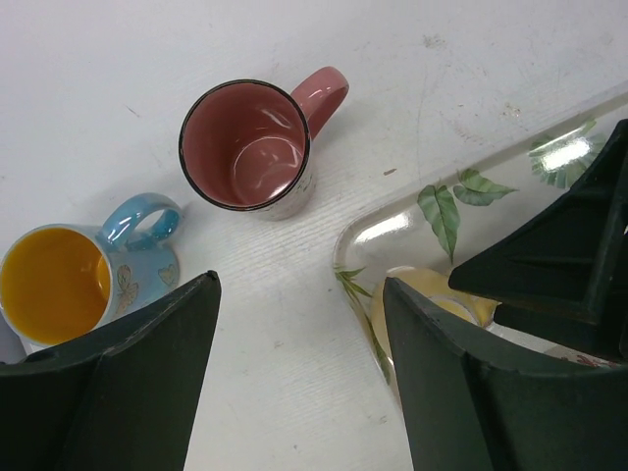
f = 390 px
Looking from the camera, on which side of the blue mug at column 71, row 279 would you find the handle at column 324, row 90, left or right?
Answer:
right
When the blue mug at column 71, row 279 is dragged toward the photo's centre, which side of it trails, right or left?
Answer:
left
